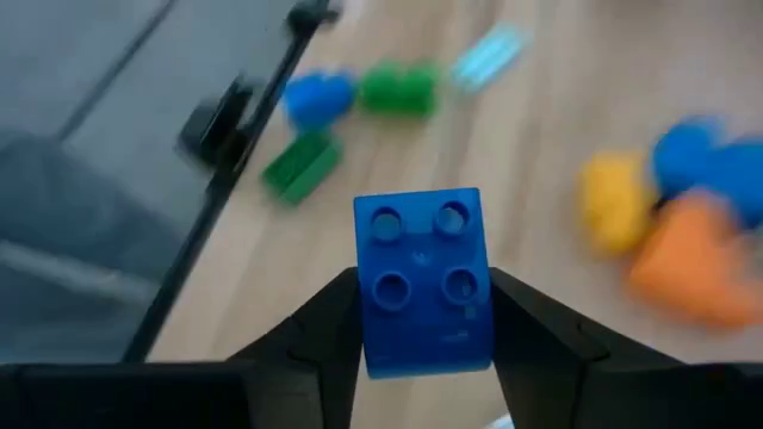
Question: Which way, right or left in the camera view, would the green brick seen at column 295, row 173 need to slide to close the horizontal gap with the small blue brick seen at column 420, row 232?
Answer: right

Question: With x increasing to the right across the image, is the x-coordinate of the small blue brick seen at column 420, row 232 greater than that of the green brick seen at column 295, row 173?
Answer: yes

Question: If you set aside whichever of the green brick seen at column 295, row 173 and the small blue brick seen at column 420, row 232 is farther from the camera, is the green brick seen at column 295, row 173 what remains?
Answer: no

